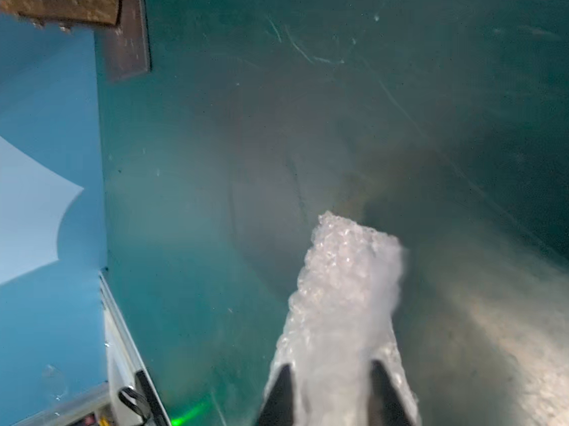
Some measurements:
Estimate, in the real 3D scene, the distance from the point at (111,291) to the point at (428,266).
Estimated: 0.621 m.

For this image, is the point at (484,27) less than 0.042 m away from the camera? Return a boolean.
false

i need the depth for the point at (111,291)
It's 0.628 m away.

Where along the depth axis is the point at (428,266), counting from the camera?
Around 0.127 m.

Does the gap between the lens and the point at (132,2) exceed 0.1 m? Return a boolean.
true

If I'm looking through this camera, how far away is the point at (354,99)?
Looks like 0.142 m.

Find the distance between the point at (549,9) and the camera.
Around 0.084 m.

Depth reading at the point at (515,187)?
It's roughly 0.098 m from the lens.

